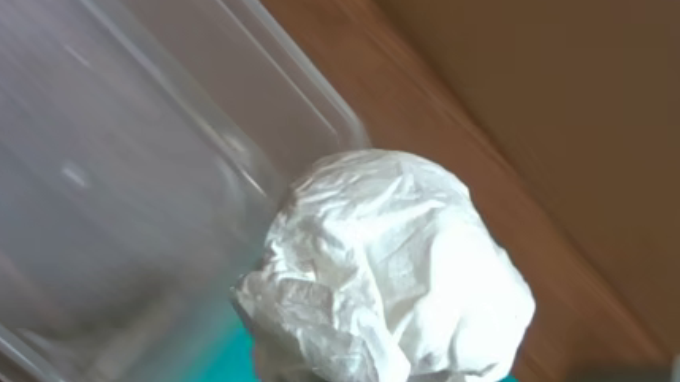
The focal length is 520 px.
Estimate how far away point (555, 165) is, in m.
0.500
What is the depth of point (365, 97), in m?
0.439
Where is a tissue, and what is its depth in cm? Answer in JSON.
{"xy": [385, 303], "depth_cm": 9.7}
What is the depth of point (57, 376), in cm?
24.5
